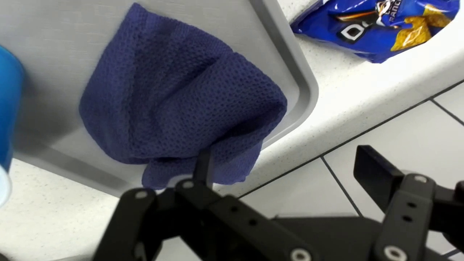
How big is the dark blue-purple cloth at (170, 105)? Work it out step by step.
Physical size ~ 19.8 cm
Endpoints: (98, 62), (257, 157)
Apparent size = sqrt((257 - 98)**2 + (157 - 62)**2) = 185 px
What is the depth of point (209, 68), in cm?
23.9
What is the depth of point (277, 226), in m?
0.08
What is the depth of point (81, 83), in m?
0.26
